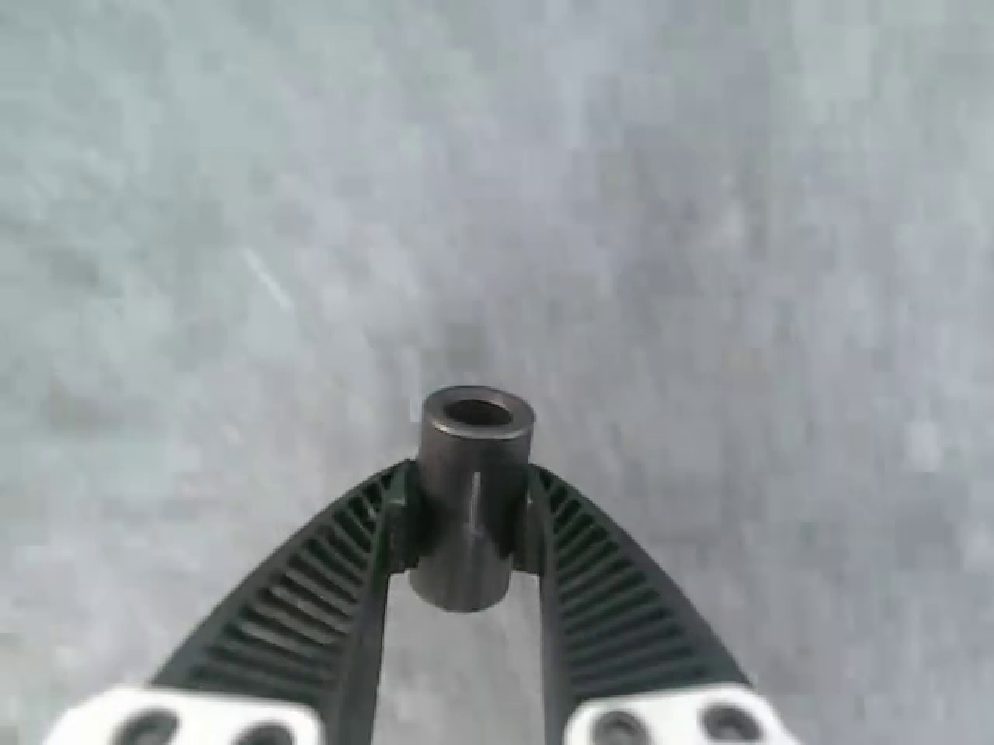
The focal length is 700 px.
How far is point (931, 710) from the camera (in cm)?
15.5
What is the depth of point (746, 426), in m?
0.158
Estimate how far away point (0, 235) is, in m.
0.159
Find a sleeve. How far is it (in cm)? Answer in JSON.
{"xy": [474, 466], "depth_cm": 11.0}
